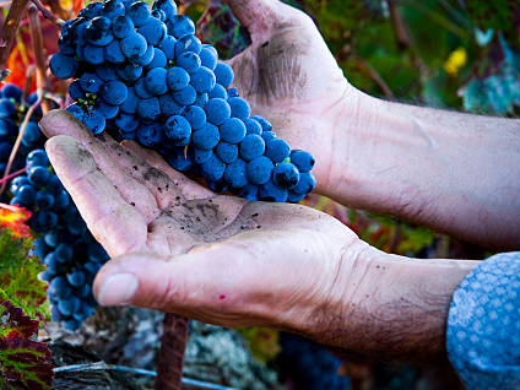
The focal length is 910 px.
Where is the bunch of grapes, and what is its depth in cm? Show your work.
Pixel: (173, 98)
Endpoints: (70, 20), (303, 196)
Apparent span = sqrt((303 - 70)^2 + (196 - 20)^2) = 292 px
True span: about 15.2 cm
Depth = focal length * true span / apparent span = 910 * 15.2 / 292 = 47.4 cm
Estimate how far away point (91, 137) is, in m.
0.474
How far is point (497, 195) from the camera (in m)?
0.624
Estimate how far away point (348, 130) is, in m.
0.626
